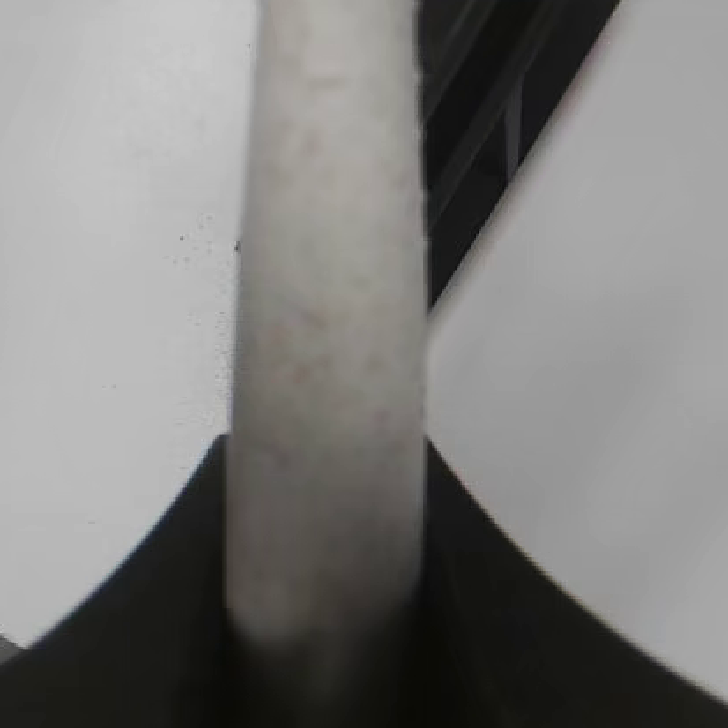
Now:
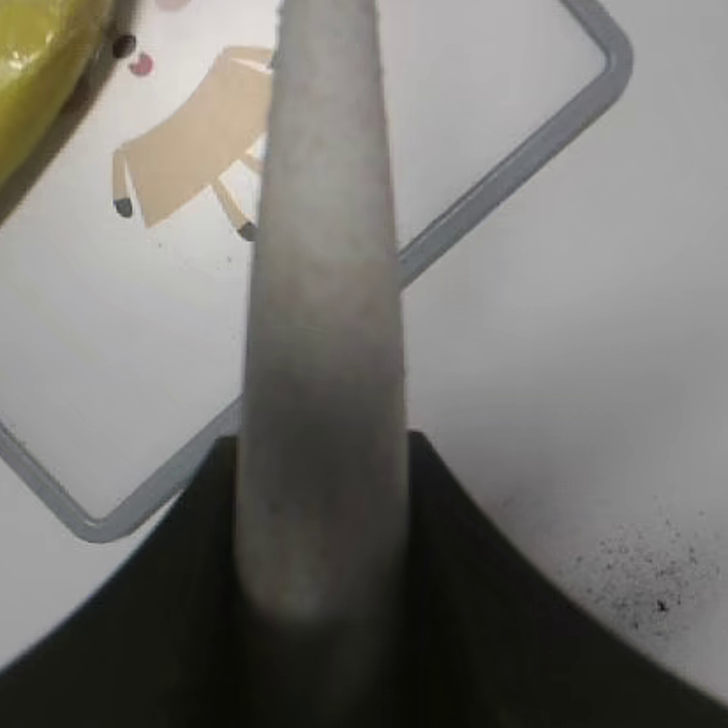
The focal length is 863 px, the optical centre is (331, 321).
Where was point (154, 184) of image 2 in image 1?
out of view
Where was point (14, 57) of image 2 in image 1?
out of view
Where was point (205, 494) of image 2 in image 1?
on the gripper
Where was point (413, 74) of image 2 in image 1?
out of view
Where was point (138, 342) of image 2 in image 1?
out of view
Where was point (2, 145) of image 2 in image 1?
out of view
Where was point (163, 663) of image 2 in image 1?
on the gripper
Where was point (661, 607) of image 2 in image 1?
out of view
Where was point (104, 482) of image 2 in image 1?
out of view
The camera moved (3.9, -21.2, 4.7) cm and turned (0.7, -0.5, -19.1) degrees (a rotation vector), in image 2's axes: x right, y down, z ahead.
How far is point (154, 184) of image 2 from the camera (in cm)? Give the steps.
In image 1: out of view, so can't triangulate
Depth ≈ 26.0 cm
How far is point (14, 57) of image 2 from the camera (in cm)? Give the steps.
In image 1: out of view, so can't triangulate
Depth ≈ 22.8 cm
